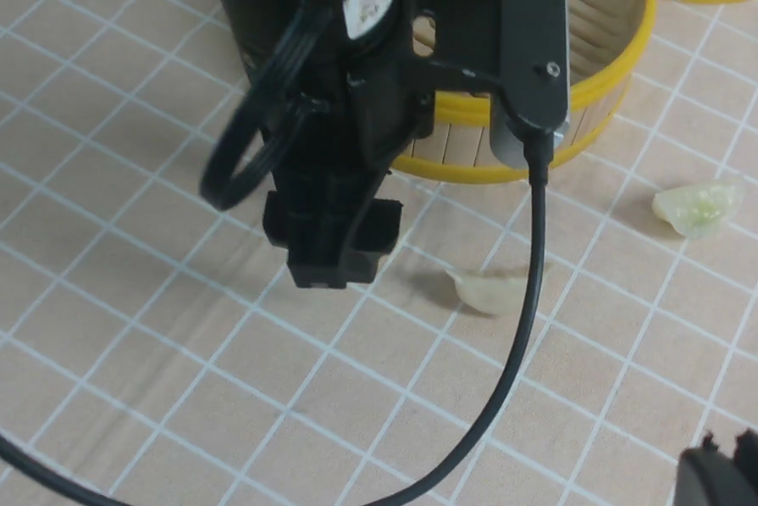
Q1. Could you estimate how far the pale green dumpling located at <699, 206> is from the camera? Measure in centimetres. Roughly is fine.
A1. 45

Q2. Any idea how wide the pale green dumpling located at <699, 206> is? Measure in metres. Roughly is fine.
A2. 0.03

